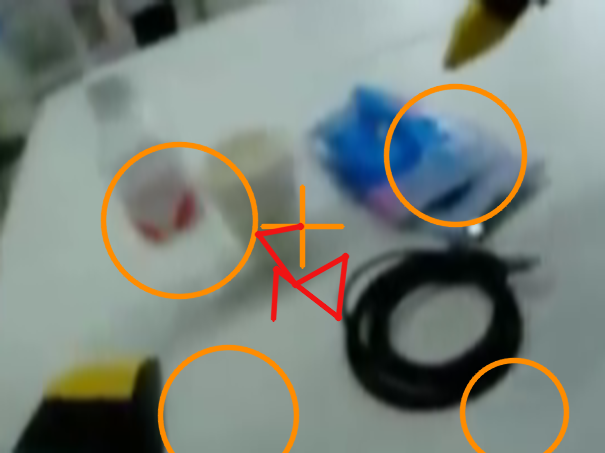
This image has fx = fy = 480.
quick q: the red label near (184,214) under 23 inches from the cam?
yes
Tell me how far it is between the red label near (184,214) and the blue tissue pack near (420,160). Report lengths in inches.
6.8 inches
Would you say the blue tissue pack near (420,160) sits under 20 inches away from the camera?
yes
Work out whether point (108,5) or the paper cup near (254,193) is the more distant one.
point (108,5)
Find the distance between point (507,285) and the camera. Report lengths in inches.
10.5 inches
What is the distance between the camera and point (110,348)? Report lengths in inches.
13.5 inches
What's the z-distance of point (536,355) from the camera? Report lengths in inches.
9.4 inches
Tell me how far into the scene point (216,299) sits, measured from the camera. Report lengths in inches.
13.9 inches
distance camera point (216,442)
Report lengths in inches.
10.2 inches
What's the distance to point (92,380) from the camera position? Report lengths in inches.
3.9 inches
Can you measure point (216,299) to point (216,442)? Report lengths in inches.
4.7 inches
